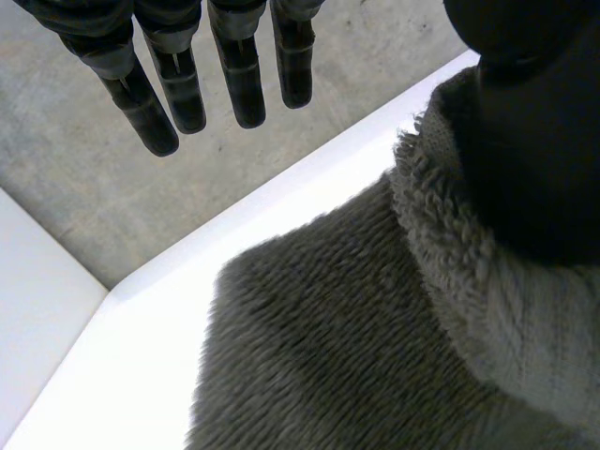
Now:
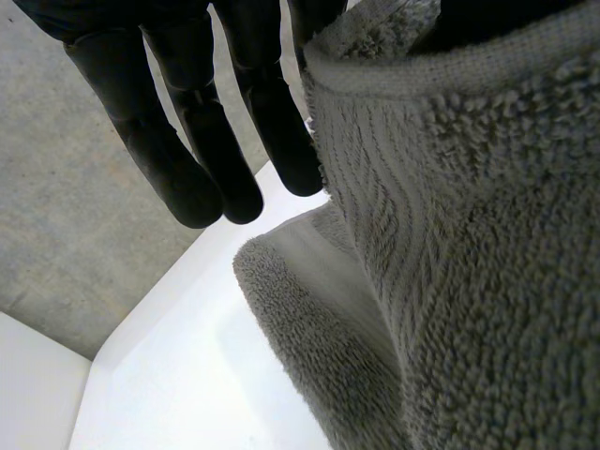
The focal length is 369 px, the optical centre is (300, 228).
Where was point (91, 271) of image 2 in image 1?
[122, 225]
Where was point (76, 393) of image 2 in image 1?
[88, 315]
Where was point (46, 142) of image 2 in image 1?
[105, 119]
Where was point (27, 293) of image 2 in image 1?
[74, 229]
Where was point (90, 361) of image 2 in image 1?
[108, 291]
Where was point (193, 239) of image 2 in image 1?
[205, 220]
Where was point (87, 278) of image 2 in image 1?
[118, 229]
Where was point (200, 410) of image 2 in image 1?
[128, 373]
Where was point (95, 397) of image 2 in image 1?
[95, 325]
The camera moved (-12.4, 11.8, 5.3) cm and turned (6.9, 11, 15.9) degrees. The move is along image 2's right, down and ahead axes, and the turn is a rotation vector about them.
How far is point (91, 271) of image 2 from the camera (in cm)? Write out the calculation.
Match in image 1: (122, 225)
Lens distortion: small
Corrected for the turn = (122, 225) rotated by (-6.9, -11, -15.9) degrees = (35, 338)
Disparity in y = 338 − 271 = 67 px
Pixels from centre = 338 − 228 = 110 px
Depth = (focal length × move down − pixels from centre × move ahead) ÷ disparity = (369 × 11.8 − 110 × 5.3) ÷ 67 = (4354.2 − 583) ÷ 67 = 3771.2 ÷ 67 = 56.3 cm
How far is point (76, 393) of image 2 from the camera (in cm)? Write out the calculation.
Match in image 1: (88, 315)
Lens distortion: small
Corrected for the turn = (88, 315) rotated by (-6.9, -11, -15.9) degrees = (14, 457)
Disparity in y = 457 − 393 = 64 px
Pixels from centre = 457 − 228 = 229 px
Depth = (focal length × move down − pixels from centre × move ahead) ÷ disparity = (369 × 11.8 − 229 × 5.3) ÷ 64 = (4354.2 − 1213.7) ÷ 64 = 3140.5 ÷ 64 = 49.1 cm
